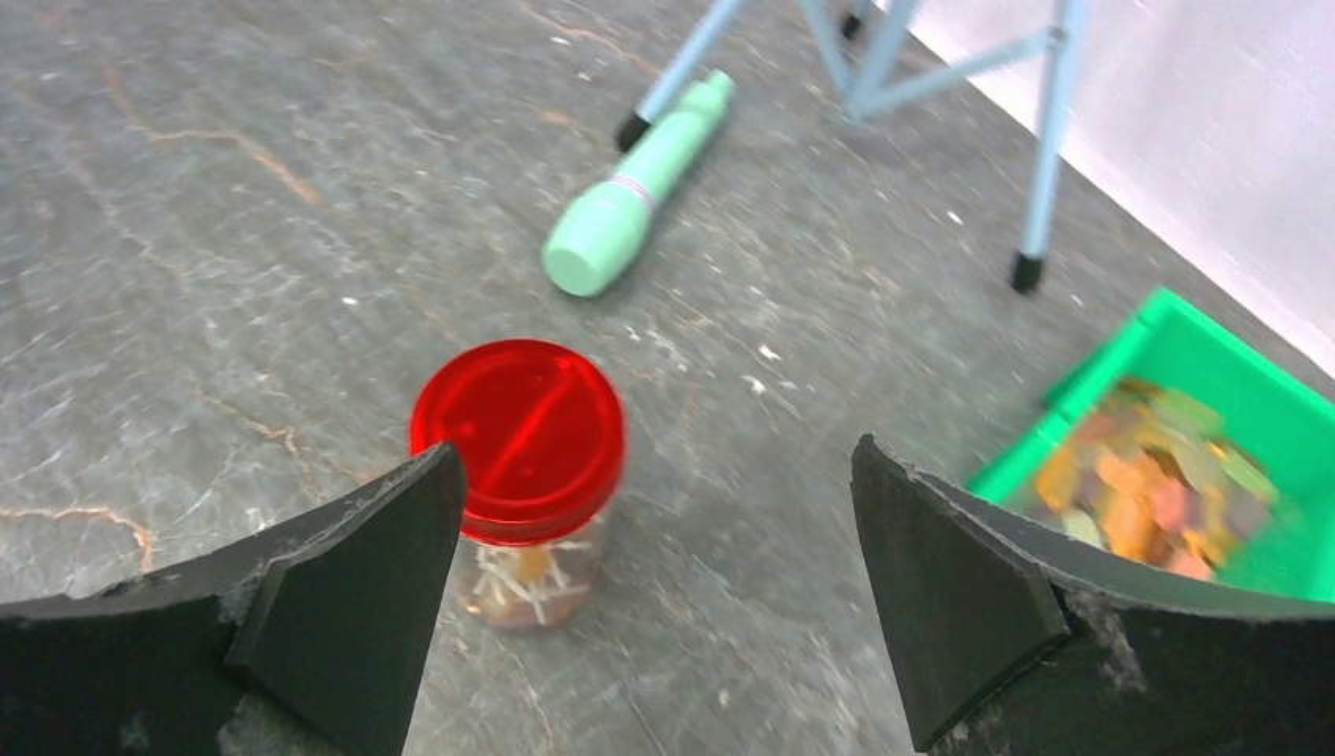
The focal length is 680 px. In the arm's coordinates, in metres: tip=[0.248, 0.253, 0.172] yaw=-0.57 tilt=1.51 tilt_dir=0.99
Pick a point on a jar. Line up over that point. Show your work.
Jar: pixel (521, 402)
Where the gripper would land: (589, 647)
Gap right in the picture ≈ -0.033 m
Gap up in the picture ≈ 0.039 m
Picture right, in the arm's axes = (cos(yaw), sin(yaw)) = (cos(-0.57), sin(-0.57)) = (0.842, -0.540)
Picture up, in the arm's axes = (-sin(yaw), cos(yaw)) = (0.540, 0.842)
Move = gap right × picture right + gap up × picture up = -0.033 × (0.842, -0.540) + 0.039 × (0.540, 0.842) = (-0.007, 0.051) m
Target = tip + move = (0.248, 0.253) + (-0.007, 0.051) = (0.241, 0.304) m
Distance to move = √((-0.007)² + 0.051²) = 0.051 m
Lined up to begin with (within 0.02 m)? 0.051 ≥ 0.02, so no
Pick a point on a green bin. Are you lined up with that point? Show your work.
Green bin: pixel (1170, 347)
Where the gripper would land: (589, 647)
Gap right in the picture ≈ 0.286 m
Gap up in the picture ≈ 0.145 m
Picture right, in the arm's axes = (cos(yaw), sin(yaw)) = (cos(-0.57), sin(-0.57)) = (0.842, -0.540)
Picture up, in the arm's axes = (-sin(yaw), cos(yaw)) = (0.540, 0.842)
Move = gap right × picture right + gap up × picture up = 0.286 × (0.842, -0.540) + 0.145 × (0.540, 0.842) = (0.319, -0.032) m
Target = tip + move = (0.248, 0.253) + (0.319, -0.032) = (0.567, 0.221) m
Distance to move = √(0.319² + (-0.032)²) = 0.321 m
Lined up (within 0.02 m)? 0.321 ≥ 0.02, so no
